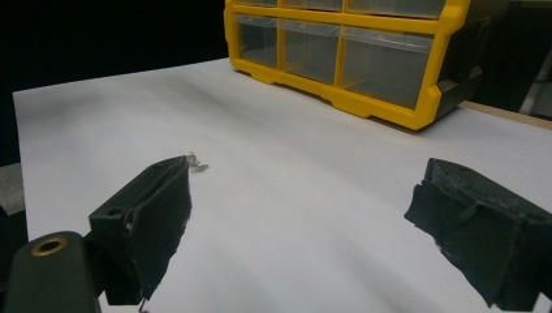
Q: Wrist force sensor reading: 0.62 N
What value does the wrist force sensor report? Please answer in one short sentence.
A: The wrist force sensor reports 0.62 N.
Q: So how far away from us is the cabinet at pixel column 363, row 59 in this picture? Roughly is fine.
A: About 0.35m.
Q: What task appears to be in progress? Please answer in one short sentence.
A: The open gripper may be about to pick up the small greyish item on the white surface, although the exact task is not certain.
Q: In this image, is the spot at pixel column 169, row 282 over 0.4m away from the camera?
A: no
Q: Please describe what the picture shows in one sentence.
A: The picture shows two dark gripper fingers held apart over a white surface, with a small greyish item near the left finger and a yellow-framed unit with transparent drawers in the background.
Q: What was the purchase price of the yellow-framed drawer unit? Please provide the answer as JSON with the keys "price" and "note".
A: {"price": null, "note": "The price cannot be determined from the photo."}
